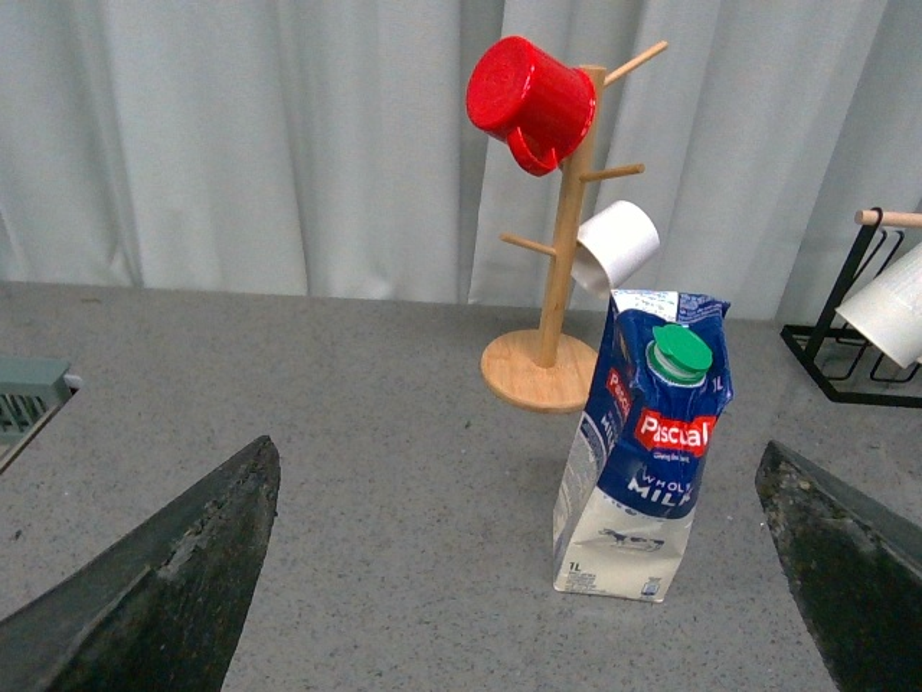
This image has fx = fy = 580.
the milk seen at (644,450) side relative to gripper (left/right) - right
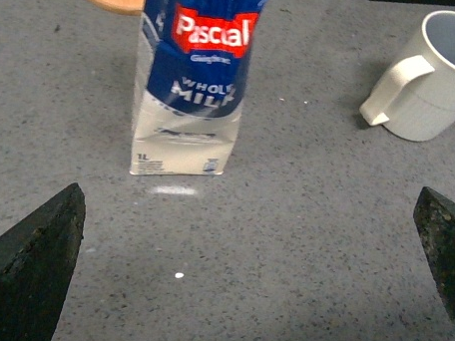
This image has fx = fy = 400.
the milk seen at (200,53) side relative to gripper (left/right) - left
